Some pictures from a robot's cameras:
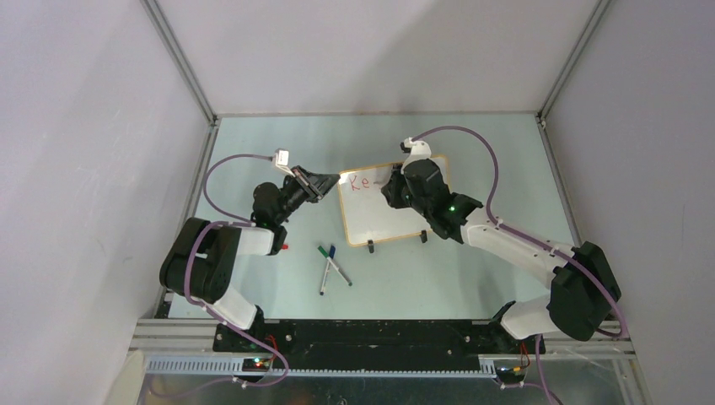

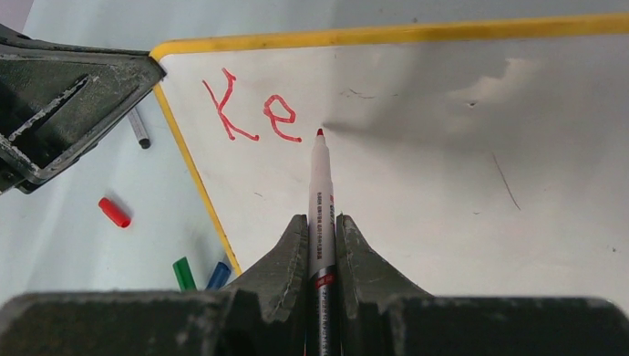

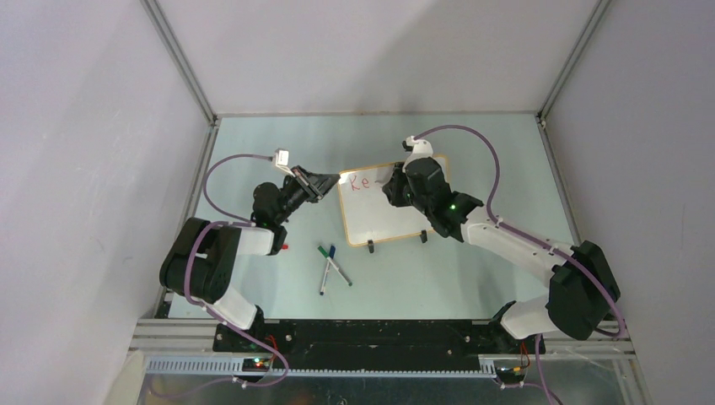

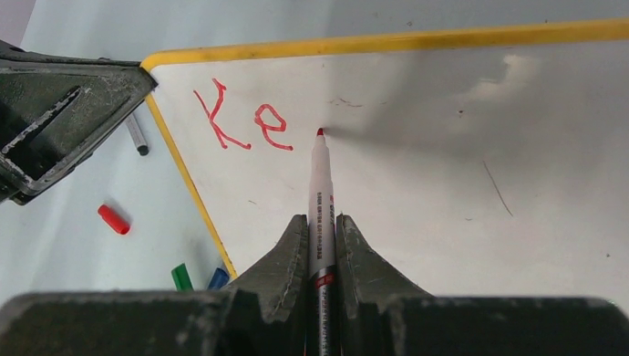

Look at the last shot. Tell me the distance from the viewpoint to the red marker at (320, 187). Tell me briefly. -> It's about 15.5 cm away.
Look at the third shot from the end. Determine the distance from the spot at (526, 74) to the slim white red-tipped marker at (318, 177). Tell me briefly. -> That's roughly 8.8 cm.
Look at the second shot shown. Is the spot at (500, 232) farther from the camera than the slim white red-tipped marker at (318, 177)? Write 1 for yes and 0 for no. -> 1
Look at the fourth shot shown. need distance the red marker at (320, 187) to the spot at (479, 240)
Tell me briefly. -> Roughly 9.4 cm.
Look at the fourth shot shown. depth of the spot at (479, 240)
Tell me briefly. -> Its depth is about 19.5 cm.
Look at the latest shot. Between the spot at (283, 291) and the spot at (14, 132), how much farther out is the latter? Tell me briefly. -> Approximately 12.2 cm.
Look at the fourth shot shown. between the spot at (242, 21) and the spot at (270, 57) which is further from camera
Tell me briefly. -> That would be the spot at (242, 21).
